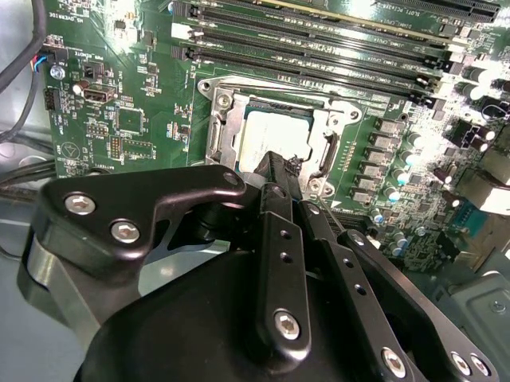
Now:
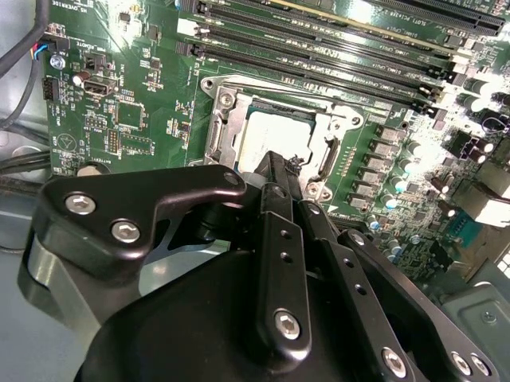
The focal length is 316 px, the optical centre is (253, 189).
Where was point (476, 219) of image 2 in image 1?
[482, 208]
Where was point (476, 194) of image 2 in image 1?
[480, 183]
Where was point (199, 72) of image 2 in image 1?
[196, 74]
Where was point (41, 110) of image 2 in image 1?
[44, 120]
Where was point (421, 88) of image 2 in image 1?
[418, 79]
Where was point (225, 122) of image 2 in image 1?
[223, 122]
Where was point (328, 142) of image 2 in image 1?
[328, 138]
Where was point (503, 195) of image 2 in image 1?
[507, 183]
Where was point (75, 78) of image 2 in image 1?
[75, 87]
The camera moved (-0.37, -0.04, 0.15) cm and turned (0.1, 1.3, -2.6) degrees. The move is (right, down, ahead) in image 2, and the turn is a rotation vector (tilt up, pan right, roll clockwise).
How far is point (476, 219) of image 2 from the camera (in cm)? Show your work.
Same point in image 1: (482, 208)
Lens distortion: small
Corrected for the turn = (482, 208) rotated by (-0.1, -1.3, 2.6) degrees = (470, 218)
Parallax in x = 470 - 476 = -6 px, too small to triangulate
Estimated depth ≈ 20.1 cm
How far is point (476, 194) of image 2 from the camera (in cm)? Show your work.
Same point in image 1: (480, 183)
Lens distortion: small
Corrected for the turn = (480, 183) rotated by (-0.1, -1.3, 2.6) degrees = (469, 194)
Parallax in x = 469 - 476 = -7 px, too small to triangulate
Estimated depth ≈ 20.6 cm
